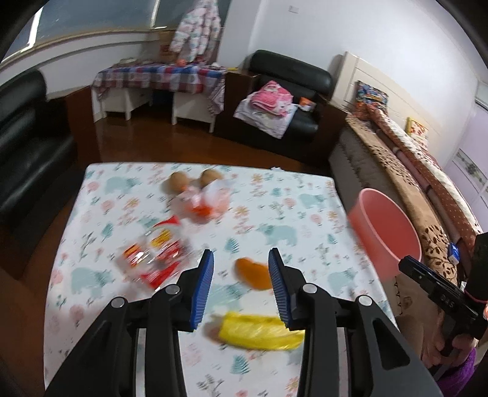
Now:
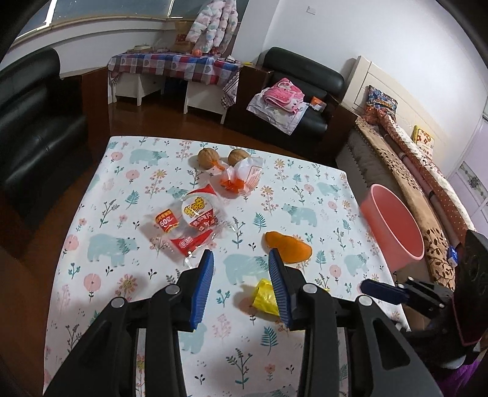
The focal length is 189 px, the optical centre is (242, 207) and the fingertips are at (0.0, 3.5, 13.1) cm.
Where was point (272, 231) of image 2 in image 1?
[244, 257]
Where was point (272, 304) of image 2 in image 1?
[240, 336]
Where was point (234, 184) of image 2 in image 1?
[202, 211]
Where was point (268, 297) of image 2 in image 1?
[235, 328]
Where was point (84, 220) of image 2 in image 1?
[66, 254]
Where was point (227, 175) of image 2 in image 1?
[194, 202]
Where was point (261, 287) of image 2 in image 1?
[228, 319]
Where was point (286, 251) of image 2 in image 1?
[257, 278]
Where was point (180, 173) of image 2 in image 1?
[152, 200]
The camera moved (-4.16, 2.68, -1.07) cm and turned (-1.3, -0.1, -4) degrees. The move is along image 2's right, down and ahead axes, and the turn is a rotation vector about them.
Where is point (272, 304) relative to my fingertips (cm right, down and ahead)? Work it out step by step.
Same point in image 1: (240, 336)
Lens distortion: too large to triangulate
Depth by eye ≈ 16.7 cm
Right of the camera ≈ 3.0 cm
Down from the camera ≈ 9.6 cm
Offset = (right, down, depth) - fingertips = (3.0, 9.6, 16.7) - (0.0, 3.5, 13.1) = (3.0, 6.1, 3.6) cm
Between the fingers? no
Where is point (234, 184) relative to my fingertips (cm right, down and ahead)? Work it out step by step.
Same point in image 1: (202, 211)
Lens distortion: small
With the camera's turn undone = (202, 211) rotated by (1.3, 0.1, 4) degrees = (202, 204)
Disparity in x = 202 - 234 = -32 px
Pixels from centre = 202 - 242 = -40 px
Depth = (focal length * move right - pixels from centre * move ahead) / disparity = (189 * (-4.16) - (-40) * (-1.07)) / (-32) = (-786.24 - 42.8) / (-32) = -829.04 / (-32) = 25.9 cm
Right of the camera = (x - centre x) * depth / focal length = (234 - 242) * 25.9 / 189 = -1.1 cm
Down from the camera = (y - centre y) * depth / focal length = (184 - 207) * 25.9 / 189 = -3.2 cm
Offset = (right, down, depth) - fingertips = (-1.1, -3.2, 25.9) - (0.0, 3.5, 13.1) = (-1.1, -6.7, 12.8) cm
Between the fingers? no
